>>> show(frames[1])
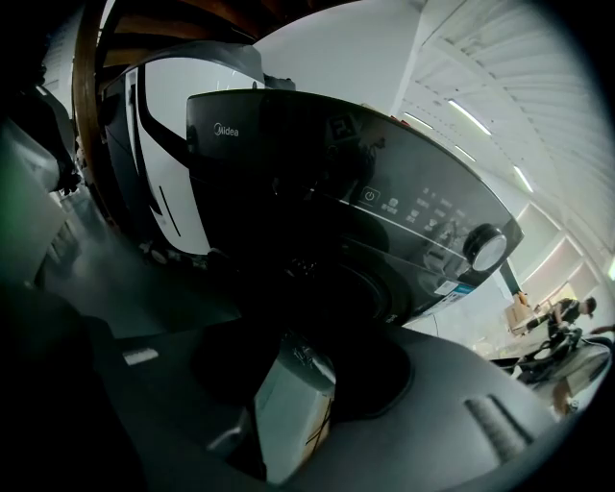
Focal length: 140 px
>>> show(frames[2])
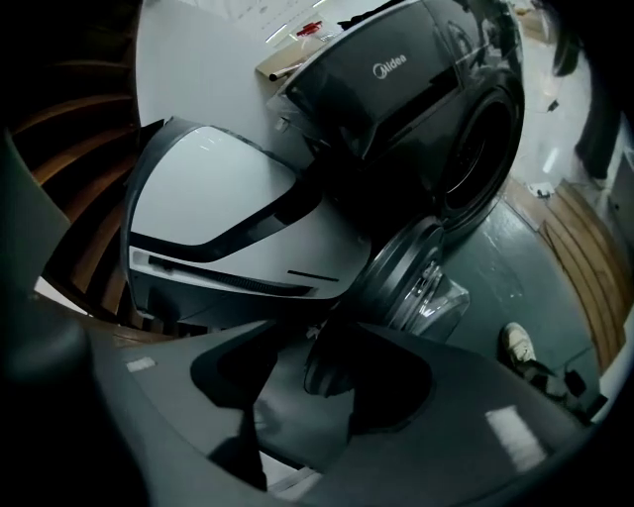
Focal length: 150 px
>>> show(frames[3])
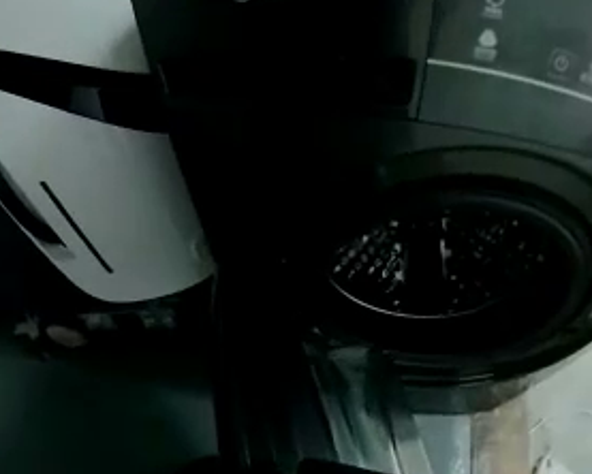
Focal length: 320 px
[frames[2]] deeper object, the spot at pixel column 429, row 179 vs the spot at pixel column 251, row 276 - The spot at pixel column 251, row 276.
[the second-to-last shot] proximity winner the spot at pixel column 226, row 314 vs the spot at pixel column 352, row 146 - The spot at pixel column 352, row 146.
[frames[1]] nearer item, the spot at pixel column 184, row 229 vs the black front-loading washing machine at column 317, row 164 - The black front-loading washing machine at column 317, row 164.
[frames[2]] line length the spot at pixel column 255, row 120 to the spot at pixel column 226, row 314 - 56.8 in.
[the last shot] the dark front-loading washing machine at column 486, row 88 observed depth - 7.9 in.
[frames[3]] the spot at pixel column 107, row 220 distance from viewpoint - 21.2 in.
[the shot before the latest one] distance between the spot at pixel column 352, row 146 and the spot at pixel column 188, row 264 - 16.3 in.
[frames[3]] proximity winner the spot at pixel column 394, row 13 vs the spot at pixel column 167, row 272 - The spot at pixel column 394, row 13.
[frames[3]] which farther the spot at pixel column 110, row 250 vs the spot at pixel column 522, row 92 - The spot at pixel column 110, row 250.
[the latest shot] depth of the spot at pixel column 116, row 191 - 20.0 in.
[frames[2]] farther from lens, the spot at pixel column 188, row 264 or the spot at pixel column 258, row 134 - The spot at pixel column 258, row 134.
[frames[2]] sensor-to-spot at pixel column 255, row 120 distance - 38.8 in.
